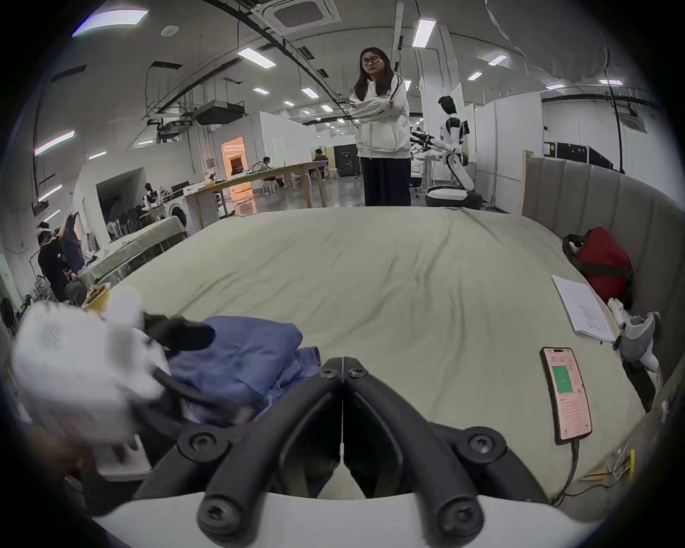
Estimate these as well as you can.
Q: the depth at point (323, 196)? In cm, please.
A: The camera is 247.3 cm from point (323, 196).
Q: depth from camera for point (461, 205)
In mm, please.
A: Close to 2044 mm.
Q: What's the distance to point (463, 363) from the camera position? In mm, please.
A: That's 235 mm.
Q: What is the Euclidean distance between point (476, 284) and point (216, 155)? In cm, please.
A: ~880.2 cm
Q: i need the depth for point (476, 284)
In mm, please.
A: Maybe 379 mm.
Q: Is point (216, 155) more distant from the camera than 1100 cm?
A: no
